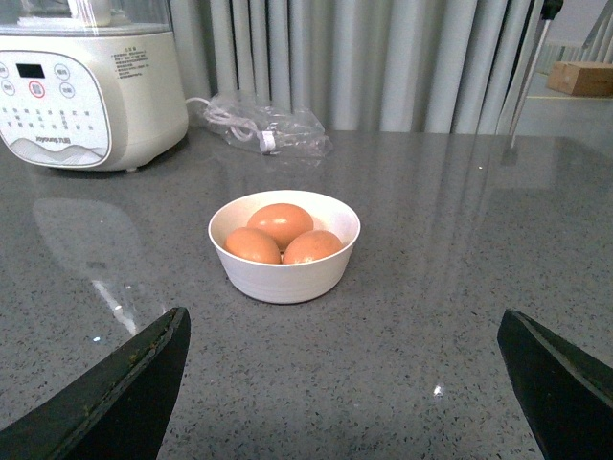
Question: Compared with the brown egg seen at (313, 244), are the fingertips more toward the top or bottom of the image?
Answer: bottom

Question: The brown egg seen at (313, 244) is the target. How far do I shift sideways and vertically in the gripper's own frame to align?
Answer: 0.004 meters left, 0.078 meters down

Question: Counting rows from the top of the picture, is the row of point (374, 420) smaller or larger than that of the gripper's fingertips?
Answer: larger

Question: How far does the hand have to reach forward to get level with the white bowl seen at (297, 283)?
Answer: 0.141 meters

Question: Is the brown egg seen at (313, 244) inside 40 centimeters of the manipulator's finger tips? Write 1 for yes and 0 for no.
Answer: 1

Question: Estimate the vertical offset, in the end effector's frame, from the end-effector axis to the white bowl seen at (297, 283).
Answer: 0.095 meters down

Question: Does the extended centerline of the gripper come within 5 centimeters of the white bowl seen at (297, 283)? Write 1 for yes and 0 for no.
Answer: 0

